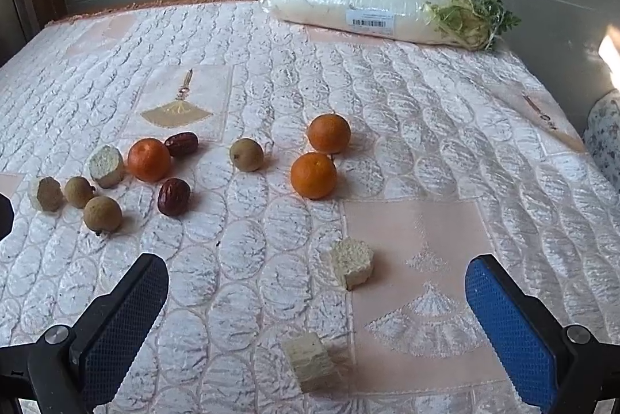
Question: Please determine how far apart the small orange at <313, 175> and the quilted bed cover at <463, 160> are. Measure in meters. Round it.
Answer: Around 0.13 meters, point to point.

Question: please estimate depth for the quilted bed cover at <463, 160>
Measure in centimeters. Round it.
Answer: Looks like 27 centimeters.

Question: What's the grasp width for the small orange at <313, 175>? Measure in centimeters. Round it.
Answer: The small orange at <313, 175>: about 3 centimeters.

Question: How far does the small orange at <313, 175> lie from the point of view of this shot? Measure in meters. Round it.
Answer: About 0.24 meters.

